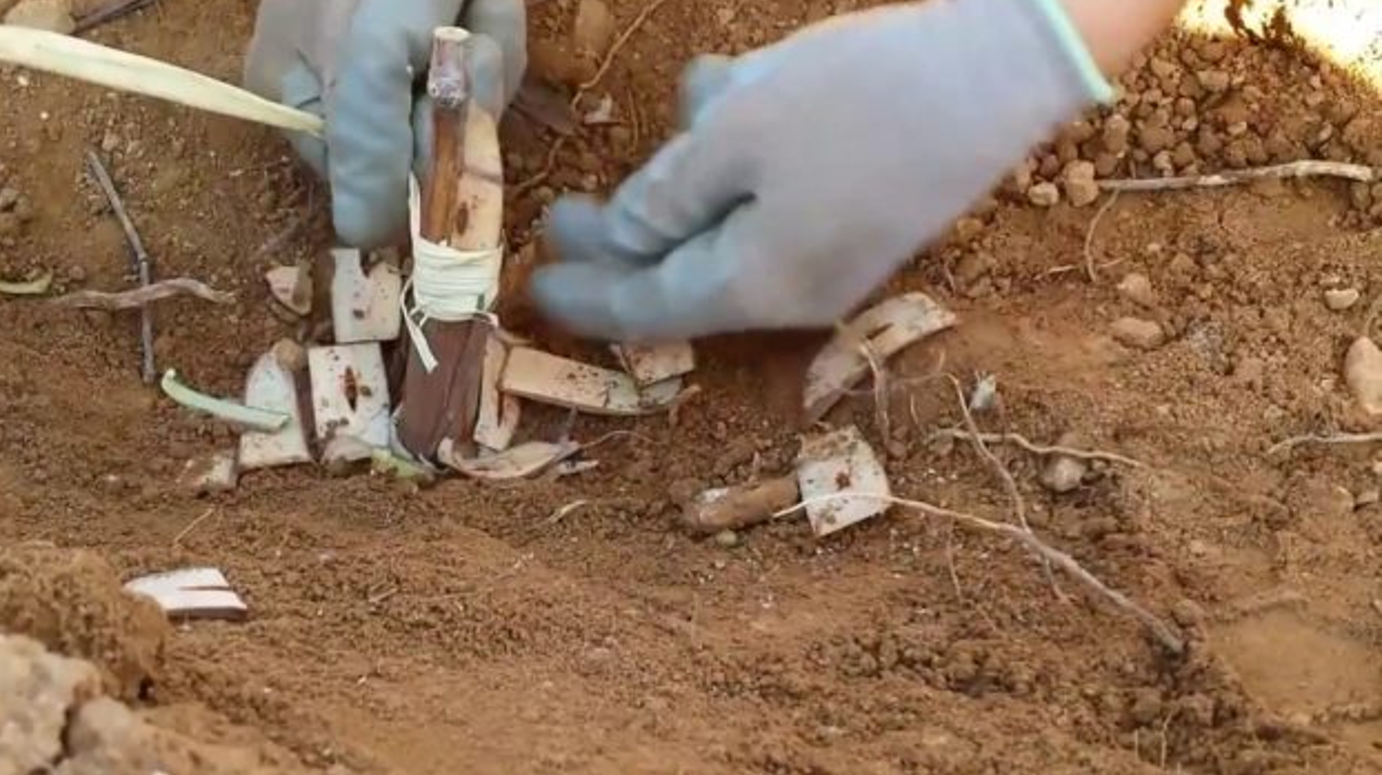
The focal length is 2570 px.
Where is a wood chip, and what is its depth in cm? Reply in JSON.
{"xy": [581, 385], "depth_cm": 90.2}
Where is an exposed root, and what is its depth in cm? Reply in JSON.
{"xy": [1038, 549], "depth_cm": 79.4}
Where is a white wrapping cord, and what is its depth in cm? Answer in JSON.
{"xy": [445, 283], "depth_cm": 83.7}
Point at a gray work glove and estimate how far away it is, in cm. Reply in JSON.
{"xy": [820, 165], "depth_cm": 81.6}
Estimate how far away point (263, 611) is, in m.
0.776
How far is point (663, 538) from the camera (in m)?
0.850
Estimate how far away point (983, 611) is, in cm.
78.6
